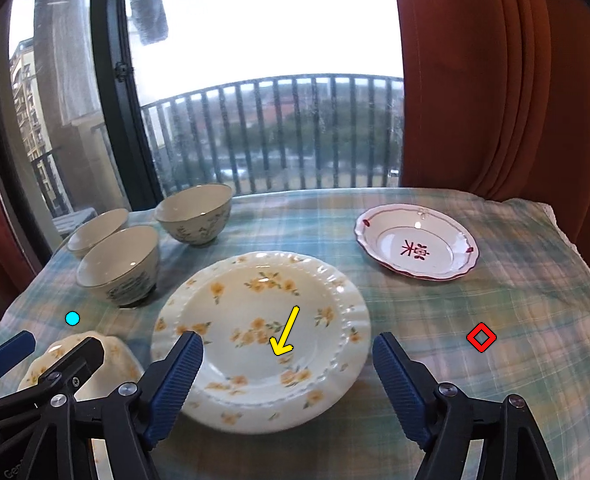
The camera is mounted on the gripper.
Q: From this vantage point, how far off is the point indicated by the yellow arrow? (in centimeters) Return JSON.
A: {"estimate_cm": 22.4}
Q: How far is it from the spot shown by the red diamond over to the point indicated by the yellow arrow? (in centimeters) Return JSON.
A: {"estimate_cm": 21.5}
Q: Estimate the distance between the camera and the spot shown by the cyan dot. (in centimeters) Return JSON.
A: {"estimate_cm": 26.6}
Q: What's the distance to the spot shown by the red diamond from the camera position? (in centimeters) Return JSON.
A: {"estimate_cm": 21.5}
